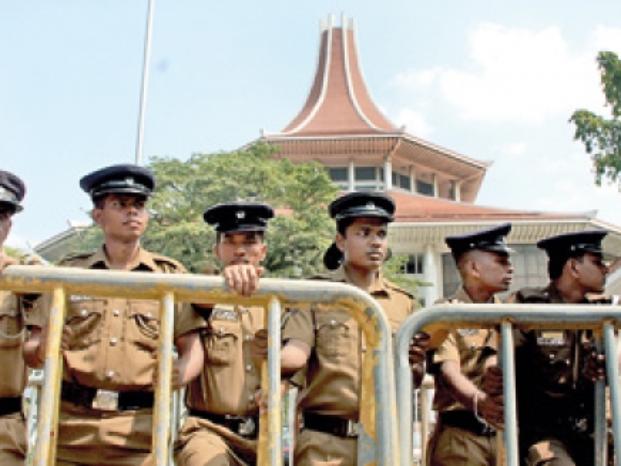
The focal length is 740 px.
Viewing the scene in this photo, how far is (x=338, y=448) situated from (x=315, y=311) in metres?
0.52

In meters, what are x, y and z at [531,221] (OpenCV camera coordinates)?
(5.69, -0.29, 19.21)

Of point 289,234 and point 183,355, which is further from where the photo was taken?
point 289,234

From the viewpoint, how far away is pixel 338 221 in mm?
3058

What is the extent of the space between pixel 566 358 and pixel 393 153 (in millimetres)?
21285

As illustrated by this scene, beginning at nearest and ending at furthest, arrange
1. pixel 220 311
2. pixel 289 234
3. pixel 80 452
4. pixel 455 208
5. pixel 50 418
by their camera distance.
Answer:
1. pixel 50 418
2. pixel 80 452
3. pixel 220 311
4. pixel 289 234
5. pixel 455 208

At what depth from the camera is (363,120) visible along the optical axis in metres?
27.3

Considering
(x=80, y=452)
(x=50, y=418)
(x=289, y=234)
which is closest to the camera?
(x=50, y=418)

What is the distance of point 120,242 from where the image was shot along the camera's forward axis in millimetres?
2835

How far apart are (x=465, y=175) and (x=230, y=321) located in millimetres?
24772

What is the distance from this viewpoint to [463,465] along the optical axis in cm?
305

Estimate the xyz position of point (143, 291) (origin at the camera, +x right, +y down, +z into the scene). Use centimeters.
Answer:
(-47, 16, 209)

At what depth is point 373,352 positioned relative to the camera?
7.04ft

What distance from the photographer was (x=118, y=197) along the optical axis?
9.20 ft

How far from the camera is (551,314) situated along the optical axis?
228 centimetres

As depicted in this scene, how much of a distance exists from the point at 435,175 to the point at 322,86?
673 centimetres

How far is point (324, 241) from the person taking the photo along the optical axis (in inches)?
490

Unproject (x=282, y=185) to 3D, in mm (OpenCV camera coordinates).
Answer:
(-496, -839, 13234)

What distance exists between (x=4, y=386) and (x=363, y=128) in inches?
934

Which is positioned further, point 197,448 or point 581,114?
point 581,114

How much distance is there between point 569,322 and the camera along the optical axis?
2.28 meters

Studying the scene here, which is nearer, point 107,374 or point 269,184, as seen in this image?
point 107,374

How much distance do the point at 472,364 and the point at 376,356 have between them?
4.06 ft
